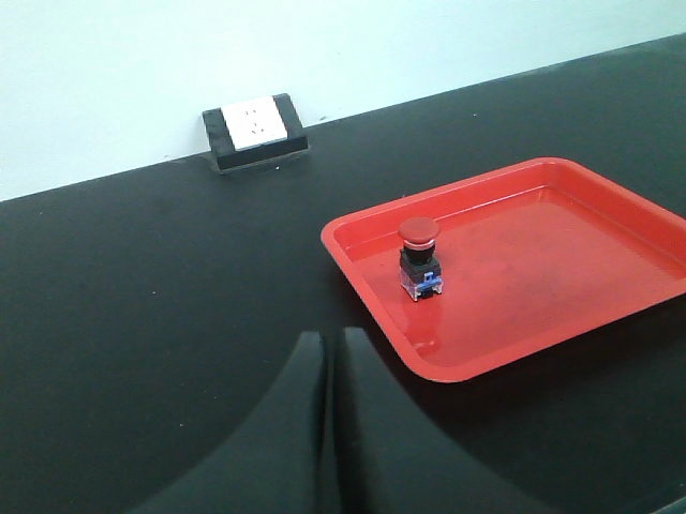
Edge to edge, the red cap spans 0.035 m.
